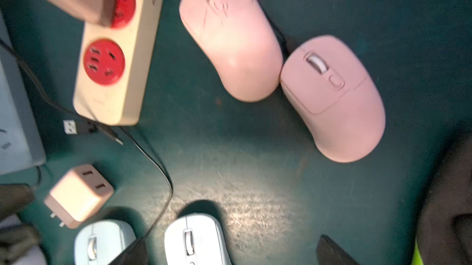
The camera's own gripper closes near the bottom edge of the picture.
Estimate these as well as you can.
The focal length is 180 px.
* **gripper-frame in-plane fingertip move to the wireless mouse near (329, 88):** 3.0 inches right / 2.6 inches up.
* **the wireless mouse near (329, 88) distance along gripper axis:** 3.5 inches.
